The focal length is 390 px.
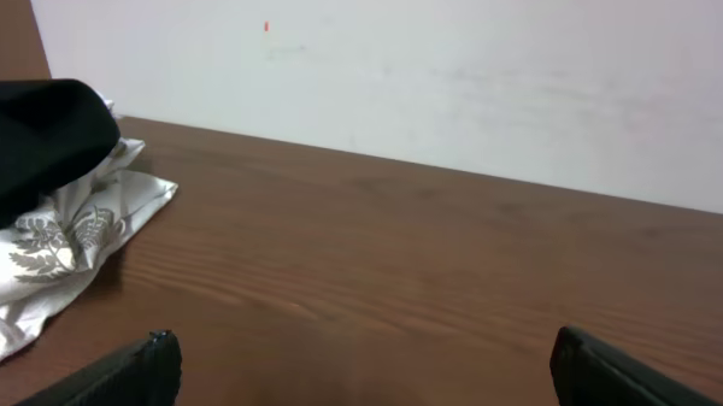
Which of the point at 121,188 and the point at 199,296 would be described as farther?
the point at 121,188

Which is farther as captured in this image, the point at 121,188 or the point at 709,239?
the point at 709,239

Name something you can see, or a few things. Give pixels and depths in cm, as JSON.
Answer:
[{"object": "white wall", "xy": [454, 75], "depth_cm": 54.3}]

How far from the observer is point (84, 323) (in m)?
0.288

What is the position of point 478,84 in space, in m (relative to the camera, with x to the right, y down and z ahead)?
(0.163, -0.164, 0.545)

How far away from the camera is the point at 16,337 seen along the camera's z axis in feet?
0.862

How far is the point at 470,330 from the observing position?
0.330 metres

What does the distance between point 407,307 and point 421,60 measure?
1.146ft

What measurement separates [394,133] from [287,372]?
40.5 cm

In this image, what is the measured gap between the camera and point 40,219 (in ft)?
0.853

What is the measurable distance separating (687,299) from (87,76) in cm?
85.7

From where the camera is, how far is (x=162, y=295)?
1.048 ft

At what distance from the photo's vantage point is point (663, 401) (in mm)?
61

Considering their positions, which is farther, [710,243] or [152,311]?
[710,243]

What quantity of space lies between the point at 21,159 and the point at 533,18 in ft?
1.800

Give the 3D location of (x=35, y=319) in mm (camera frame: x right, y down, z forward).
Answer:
(-238, 85, 280)

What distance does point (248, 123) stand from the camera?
616 millimetres

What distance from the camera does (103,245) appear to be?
32.1 cm
